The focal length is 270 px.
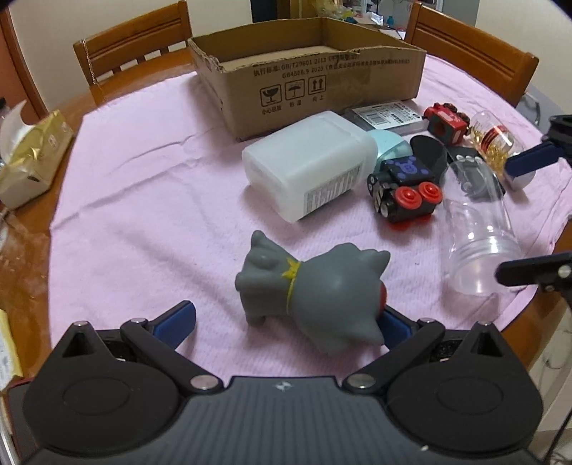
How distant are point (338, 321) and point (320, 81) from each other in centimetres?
21.5

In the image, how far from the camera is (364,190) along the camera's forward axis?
0.201 meters

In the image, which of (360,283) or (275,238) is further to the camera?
(275,238)

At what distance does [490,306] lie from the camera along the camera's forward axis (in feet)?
0.461

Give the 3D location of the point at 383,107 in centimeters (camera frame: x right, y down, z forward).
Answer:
(11.4, -15.1, 25.9)

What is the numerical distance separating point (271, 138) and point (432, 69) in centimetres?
41.9

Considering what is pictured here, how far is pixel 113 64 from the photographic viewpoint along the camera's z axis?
0.566m

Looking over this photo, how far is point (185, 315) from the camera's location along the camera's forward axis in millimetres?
126

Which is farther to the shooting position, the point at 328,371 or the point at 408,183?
the point at 408,183

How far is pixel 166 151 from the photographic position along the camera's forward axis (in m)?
0.241

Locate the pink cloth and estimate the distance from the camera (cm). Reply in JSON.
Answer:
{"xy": [143, 200], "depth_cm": 20.5}

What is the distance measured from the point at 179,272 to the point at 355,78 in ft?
0.798

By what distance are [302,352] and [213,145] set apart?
0.201 meters

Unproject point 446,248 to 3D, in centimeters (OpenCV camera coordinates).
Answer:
(12.0, 0.5, 17.0)

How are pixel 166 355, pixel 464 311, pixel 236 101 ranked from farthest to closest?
pixel 236 101 > pixel 464 311 > pixel 166 355

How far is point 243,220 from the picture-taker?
7.42 inches

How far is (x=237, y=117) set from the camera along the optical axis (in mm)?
215

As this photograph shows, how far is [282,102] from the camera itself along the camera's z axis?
0.222 metres
